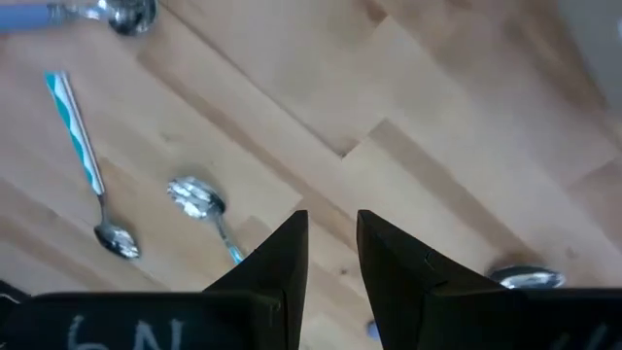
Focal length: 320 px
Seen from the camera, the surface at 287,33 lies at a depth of 20.3 cm.
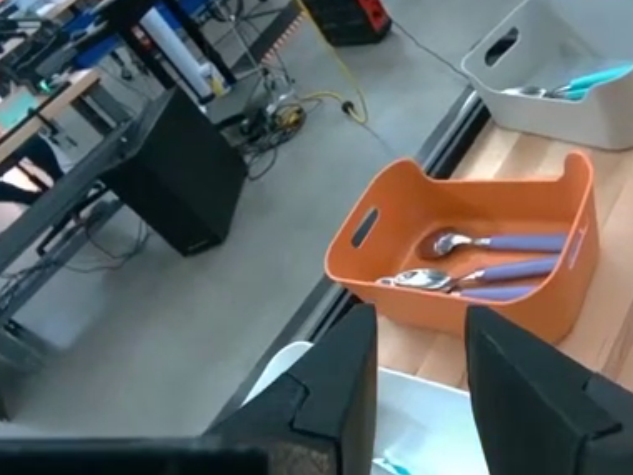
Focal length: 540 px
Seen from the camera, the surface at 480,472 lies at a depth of 33.9 cm.
